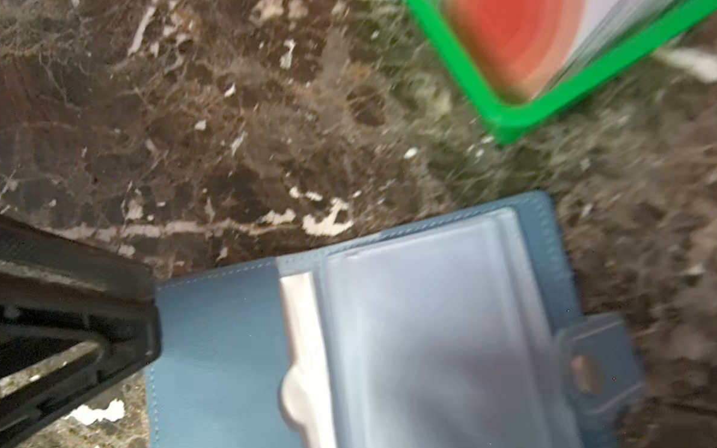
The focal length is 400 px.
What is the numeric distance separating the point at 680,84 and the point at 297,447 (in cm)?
17.6

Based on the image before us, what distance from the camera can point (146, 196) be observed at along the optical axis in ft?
0.63

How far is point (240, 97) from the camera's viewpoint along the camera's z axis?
190 millimetres

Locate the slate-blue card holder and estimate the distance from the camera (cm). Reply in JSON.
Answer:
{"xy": [407, 370], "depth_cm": 14.5}

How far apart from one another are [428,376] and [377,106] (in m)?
0.10

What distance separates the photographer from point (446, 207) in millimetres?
158

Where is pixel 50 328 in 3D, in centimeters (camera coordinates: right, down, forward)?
(-7.1, 2.2, 8.5)

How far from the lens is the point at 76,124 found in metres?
0.21

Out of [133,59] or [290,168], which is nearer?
[290,168]

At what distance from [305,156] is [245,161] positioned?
0.094ft

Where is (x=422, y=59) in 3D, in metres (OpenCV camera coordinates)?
(0.025, -0.061, 0.174)

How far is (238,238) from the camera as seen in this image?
175mm

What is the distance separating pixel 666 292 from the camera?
13.8 centimetres

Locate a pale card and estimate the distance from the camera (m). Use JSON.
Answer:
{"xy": [449, 375], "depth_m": 0.142}

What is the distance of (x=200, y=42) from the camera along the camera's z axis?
201mm

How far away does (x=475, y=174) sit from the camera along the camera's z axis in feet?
0.52

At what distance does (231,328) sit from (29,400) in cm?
7.6

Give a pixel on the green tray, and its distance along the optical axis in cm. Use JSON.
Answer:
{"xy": [549, 106], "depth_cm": 11.8}

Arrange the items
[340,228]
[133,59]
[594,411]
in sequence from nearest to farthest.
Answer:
[594,411] → [340,228] → [133,59]
